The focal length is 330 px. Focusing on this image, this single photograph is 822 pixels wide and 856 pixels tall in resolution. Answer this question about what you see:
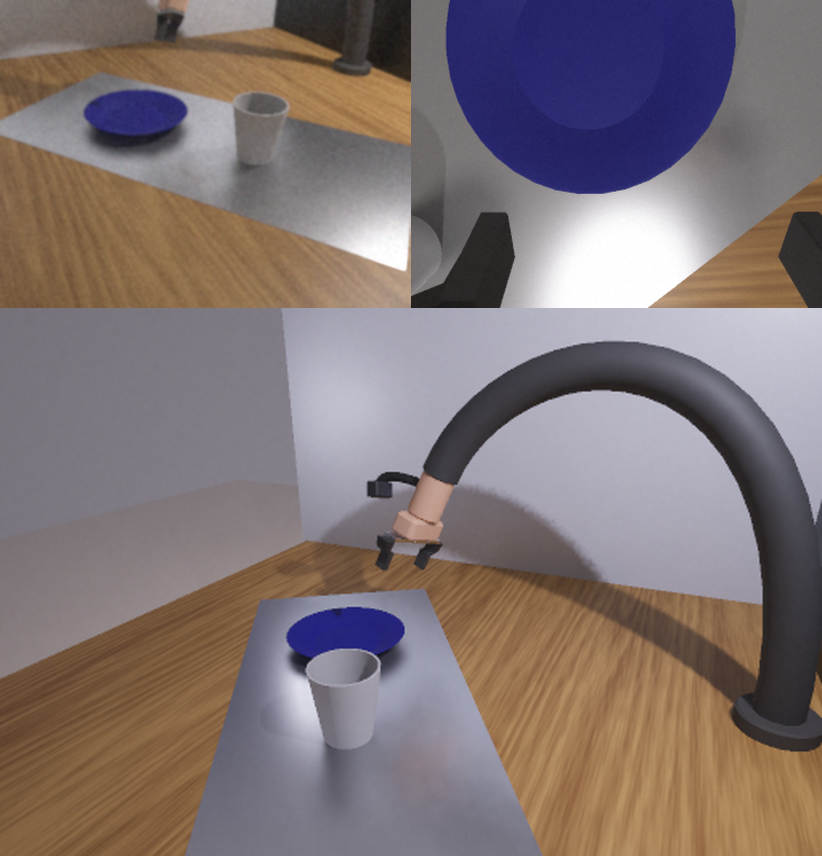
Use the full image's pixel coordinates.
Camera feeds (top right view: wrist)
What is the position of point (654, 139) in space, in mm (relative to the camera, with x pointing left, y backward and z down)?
(-23, -208, -9)

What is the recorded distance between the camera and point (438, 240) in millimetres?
281

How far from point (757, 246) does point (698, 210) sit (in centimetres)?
4.3

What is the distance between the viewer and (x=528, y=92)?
23.0cm

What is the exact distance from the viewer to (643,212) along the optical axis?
23.5 cm

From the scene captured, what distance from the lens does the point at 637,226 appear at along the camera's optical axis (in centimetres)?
23.8

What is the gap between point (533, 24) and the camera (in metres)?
0.22

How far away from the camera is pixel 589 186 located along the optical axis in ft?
0.71

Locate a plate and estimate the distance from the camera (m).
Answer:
(590, 49), 0.214 m

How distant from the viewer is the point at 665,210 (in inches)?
9.10

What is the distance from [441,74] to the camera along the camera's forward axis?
0.25 meters

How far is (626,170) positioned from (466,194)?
13.9 cm

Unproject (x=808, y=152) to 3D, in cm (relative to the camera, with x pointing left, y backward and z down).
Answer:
(-11.4, -20.3, -0.1)
